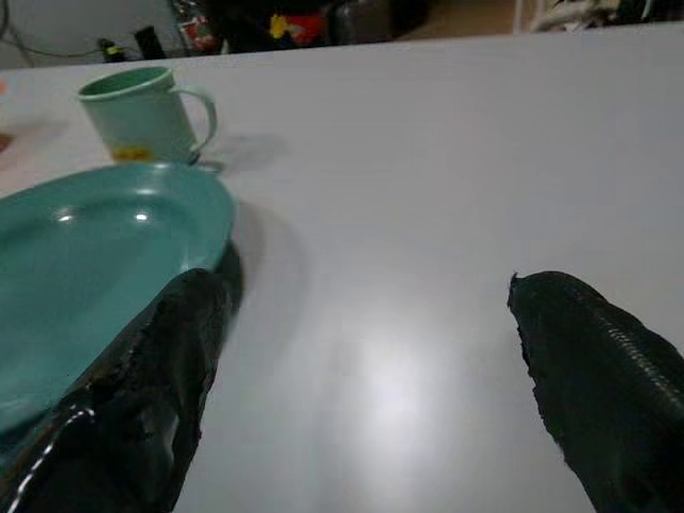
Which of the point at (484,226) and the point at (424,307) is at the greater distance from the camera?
the point at (484,226)

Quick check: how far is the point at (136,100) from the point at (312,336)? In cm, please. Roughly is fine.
24 cm

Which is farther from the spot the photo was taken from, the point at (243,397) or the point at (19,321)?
the point at (19,321)

